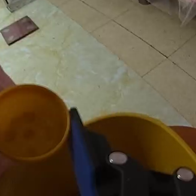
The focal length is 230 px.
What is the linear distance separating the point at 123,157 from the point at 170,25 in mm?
1405

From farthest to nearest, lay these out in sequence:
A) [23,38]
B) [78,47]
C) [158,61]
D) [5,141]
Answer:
[23,38], [78,47], [158,61], [5,141]

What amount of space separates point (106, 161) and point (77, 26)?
152.8cm

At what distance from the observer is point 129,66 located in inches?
48.16

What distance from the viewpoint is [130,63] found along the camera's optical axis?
123.5 centimetres

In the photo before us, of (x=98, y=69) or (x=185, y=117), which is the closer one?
(x=185, y=117)

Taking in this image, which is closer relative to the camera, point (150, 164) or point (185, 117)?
point (150, 164)

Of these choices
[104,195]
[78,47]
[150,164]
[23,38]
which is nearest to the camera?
[104,195]

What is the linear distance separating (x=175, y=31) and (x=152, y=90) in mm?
441

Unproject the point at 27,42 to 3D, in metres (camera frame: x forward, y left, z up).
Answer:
(1.539, 0.490, 0.389)

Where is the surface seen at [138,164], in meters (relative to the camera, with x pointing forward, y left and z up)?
(0.085, -0.016, -0.025)

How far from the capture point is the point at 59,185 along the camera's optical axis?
0.339 metres

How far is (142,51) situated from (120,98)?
0.326 metres

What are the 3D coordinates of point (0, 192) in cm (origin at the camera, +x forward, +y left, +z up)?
(22.1, 9.7, -10.6)

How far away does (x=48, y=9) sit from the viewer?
1755mm

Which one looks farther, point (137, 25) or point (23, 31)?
point (23, 31)

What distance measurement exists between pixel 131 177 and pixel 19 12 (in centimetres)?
203.4

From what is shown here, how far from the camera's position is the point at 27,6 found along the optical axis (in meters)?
1.868

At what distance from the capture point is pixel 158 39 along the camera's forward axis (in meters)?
1.294

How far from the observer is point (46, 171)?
0.972ft

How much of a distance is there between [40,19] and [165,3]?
96.8cm

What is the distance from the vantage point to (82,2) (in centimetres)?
171.2

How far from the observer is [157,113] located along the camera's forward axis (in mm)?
1031
